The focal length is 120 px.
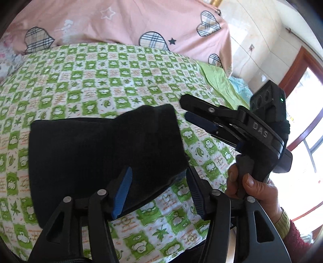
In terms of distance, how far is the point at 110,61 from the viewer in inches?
14.06

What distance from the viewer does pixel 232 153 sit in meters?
0.301

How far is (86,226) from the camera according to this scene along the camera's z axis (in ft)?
0.392

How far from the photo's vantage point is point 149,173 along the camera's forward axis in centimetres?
15.1

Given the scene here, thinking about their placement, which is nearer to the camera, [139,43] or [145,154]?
[145,154]

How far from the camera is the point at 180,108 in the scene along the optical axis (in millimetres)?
352

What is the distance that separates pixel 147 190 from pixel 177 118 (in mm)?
218

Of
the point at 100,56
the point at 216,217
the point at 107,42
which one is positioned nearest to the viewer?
the point at 216,217

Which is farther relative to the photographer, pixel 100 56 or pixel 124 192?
pixel 100 56

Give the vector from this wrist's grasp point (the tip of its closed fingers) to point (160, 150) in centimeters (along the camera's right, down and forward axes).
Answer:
(0.2, -1.7, 2.4)

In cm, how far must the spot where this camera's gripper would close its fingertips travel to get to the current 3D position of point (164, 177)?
2.9

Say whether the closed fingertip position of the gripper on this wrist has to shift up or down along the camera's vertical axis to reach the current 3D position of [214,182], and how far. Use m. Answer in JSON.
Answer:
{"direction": "down", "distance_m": 0.064}

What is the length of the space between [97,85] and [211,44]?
744mm

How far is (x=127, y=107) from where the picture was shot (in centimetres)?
28.9

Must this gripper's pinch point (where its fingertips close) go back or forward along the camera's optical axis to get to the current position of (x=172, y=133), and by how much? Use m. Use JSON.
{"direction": "forward", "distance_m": 0.029}

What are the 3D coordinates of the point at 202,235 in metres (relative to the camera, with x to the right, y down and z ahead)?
(0.083, 0.190, 0.171)

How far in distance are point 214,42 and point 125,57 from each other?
614 millimetres

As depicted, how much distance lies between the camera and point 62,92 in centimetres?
23.2

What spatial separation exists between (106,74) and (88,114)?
174mm

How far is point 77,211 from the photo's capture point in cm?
5.9

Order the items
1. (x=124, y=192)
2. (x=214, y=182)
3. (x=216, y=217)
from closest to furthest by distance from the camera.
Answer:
(x=216, y=217), (x=124, y=192), (x=214, y=182)

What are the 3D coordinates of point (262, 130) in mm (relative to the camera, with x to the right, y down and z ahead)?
(99, -5, 89)

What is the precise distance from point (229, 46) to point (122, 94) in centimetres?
83.7

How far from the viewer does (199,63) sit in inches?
23.57

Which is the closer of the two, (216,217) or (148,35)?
(216,217)

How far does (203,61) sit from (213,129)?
715 millimetres

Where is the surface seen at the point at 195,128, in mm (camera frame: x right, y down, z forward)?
(94, -22, 315)
